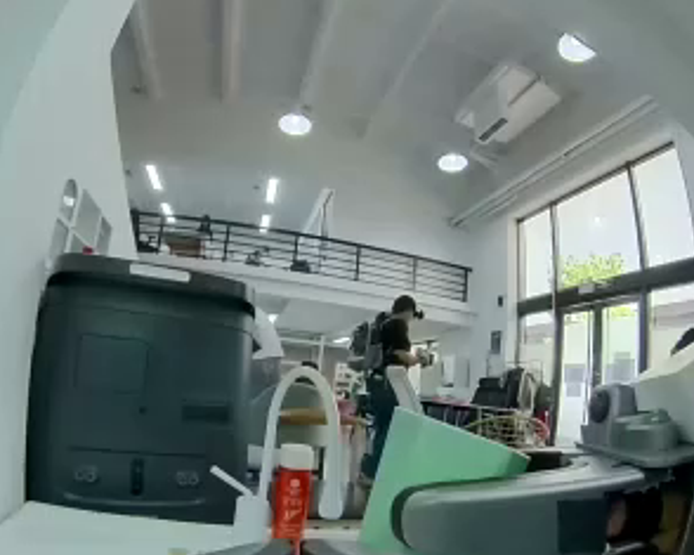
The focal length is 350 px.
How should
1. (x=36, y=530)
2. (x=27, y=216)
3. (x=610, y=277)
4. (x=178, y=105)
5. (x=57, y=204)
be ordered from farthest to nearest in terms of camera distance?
(x=178, y=105) > (x=610, y=277) > (x=57, y=204) > (x=27, y=216) > (x=36, y=530)

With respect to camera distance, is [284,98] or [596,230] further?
[284,98]

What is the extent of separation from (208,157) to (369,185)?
2.979 m

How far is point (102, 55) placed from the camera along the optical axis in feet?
2.329

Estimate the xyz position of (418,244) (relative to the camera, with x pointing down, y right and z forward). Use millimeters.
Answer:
(-677, 1437, 7349)

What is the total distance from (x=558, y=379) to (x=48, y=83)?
22.607 ft

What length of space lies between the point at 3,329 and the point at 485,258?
7.786m

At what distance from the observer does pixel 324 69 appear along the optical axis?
5.492 metres

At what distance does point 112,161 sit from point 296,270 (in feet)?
14.177

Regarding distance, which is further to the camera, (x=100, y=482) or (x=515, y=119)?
(x=515, y=119)

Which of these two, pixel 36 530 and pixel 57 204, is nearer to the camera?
pixel 36 530

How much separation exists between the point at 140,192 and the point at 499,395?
7.106 metres

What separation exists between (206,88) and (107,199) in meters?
4.045

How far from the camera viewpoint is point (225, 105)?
5.987 metres

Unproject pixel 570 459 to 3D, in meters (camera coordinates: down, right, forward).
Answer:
(0.084, 0.115, 0.152)

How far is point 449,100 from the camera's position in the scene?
575.8cm

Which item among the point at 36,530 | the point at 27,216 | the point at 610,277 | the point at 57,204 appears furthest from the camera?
the point at 610,277

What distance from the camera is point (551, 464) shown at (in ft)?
0.523

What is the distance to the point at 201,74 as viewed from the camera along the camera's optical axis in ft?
17.872

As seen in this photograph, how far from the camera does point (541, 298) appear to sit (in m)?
6.286

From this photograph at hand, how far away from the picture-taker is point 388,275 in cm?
718.2

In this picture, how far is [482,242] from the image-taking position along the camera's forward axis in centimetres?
754.0

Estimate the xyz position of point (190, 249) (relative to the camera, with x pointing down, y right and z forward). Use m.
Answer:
(-0.599, -2.799, 6.159)
